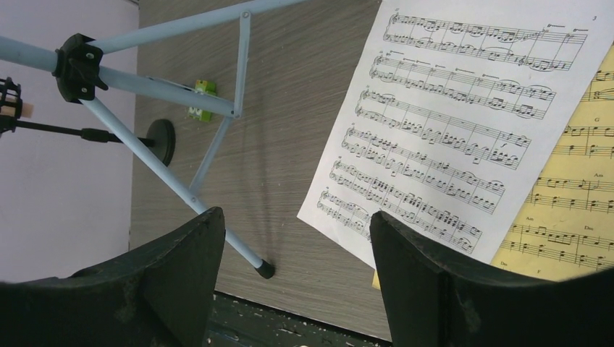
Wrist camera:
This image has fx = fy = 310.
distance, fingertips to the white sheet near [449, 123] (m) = 0.219
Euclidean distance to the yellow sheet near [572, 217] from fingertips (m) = 0.227
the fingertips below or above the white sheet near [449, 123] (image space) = below
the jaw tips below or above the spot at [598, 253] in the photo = above
